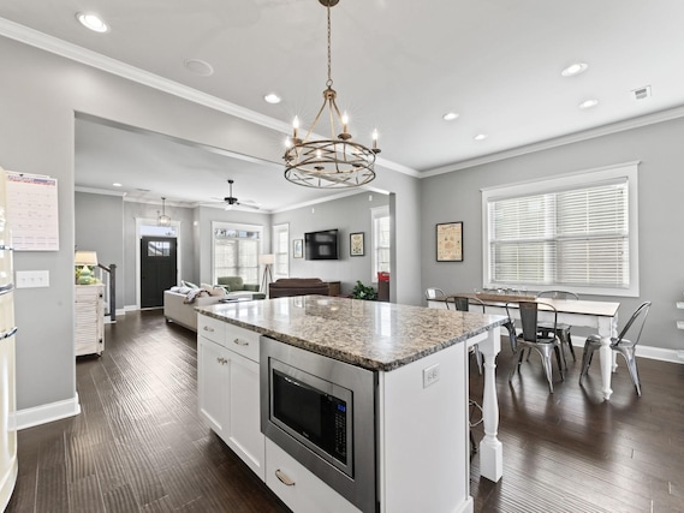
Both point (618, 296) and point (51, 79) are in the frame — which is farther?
point (618, 296)

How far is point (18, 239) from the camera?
2.46m

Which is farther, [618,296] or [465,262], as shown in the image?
[465,262]

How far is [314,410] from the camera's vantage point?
4.49 ft

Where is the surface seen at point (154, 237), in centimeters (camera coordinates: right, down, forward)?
(-510, -53, 899)

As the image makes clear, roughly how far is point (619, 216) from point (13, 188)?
6141 millimetres

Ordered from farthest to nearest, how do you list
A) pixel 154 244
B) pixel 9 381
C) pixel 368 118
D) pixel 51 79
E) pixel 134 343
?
pixel 154 244, pixel 134 343, pixel 368 118, pixel 51 79, pixel 9 381

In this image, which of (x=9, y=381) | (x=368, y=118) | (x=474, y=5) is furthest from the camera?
(x=368, y=118)

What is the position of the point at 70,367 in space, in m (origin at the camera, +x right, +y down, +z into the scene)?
(-2.20, 0.90, 2.70)

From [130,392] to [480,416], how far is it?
126 inches

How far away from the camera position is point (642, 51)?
2.57 meters

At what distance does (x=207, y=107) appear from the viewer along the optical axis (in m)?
3.40

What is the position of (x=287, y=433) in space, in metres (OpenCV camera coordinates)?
(-0.25, 0.83, 1.52)

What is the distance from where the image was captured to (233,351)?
194 centimetres

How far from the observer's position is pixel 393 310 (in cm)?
224

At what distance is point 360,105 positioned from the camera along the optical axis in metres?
3.54

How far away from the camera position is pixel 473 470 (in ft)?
6.26

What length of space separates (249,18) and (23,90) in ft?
5.88

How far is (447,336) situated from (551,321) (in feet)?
7.74

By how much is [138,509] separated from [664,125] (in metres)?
5.94

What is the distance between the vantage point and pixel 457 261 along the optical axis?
18.3 ft

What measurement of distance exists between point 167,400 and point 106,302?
5166 mm
